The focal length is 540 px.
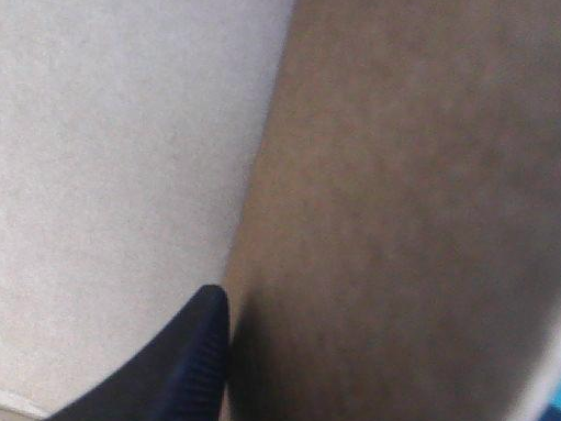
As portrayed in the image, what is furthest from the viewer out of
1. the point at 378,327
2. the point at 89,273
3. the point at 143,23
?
the point at 89,273

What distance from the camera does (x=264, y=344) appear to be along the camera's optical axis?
0.11 m

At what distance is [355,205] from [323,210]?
1.2 cm

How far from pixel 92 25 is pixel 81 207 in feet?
0.17

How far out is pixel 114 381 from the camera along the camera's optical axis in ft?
0.27

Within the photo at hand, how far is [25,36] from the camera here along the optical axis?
144mm

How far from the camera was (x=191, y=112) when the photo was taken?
0.14m

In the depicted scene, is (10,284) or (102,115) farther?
(10,284)

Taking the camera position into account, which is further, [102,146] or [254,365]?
[102,146]

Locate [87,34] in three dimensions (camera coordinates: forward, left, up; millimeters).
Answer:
(141, 50, 46)

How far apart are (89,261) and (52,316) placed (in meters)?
0.03

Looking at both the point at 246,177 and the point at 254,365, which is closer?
the point at 254,365

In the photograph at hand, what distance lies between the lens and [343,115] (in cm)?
9.0

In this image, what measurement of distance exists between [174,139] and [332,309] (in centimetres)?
8.3

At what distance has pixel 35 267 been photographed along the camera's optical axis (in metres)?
0.17

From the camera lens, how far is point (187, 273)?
0.543 ft

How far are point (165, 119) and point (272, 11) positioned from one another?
41 millimetres

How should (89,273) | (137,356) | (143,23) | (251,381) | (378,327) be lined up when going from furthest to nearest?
(89,273), (143,23), (251,381), (137,356), (378,327)

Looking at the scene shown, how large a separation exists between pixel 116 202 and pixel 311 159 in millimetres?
78

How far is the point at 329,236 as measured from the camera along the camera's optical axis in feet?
0.29

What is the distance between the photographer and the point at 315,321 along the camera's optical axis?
0.09 metres

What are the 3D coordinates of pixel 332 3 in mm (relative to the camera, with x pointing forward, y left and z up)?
(104, -10, 40)

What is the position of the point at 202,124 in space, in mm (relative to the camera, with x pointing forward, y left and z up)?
(146, 21, 23)
